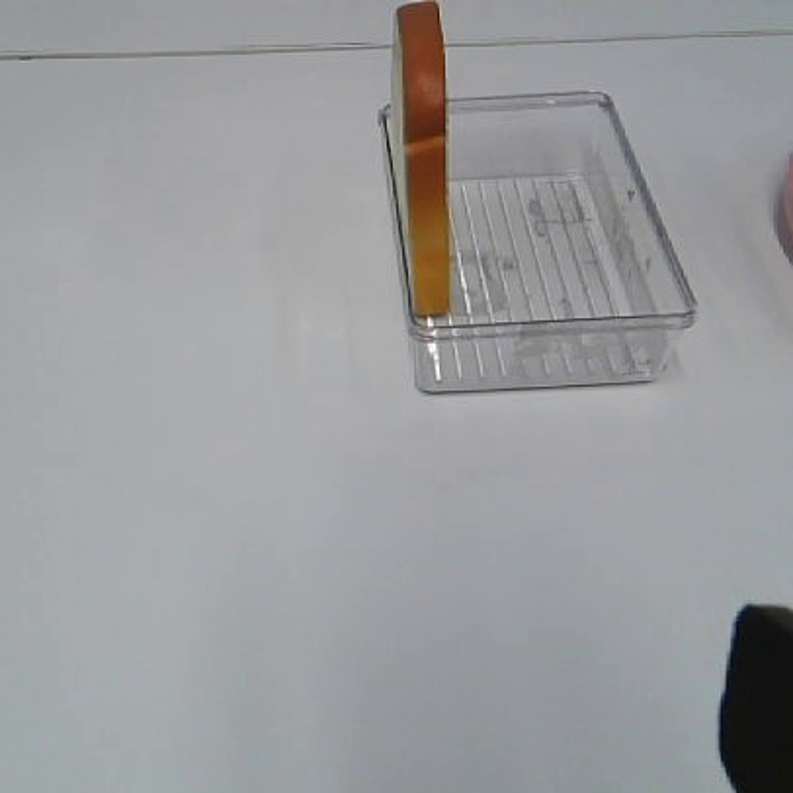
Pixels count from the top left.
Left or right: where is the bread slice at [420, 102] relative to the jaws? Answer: Right for the bread slice at [420, 102].
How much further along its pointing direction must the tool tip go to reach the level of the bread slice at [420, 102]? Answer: That'd be 35.6 centimetres.
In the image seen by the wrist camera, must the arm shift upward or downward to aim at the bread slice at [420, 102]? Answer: It's up.
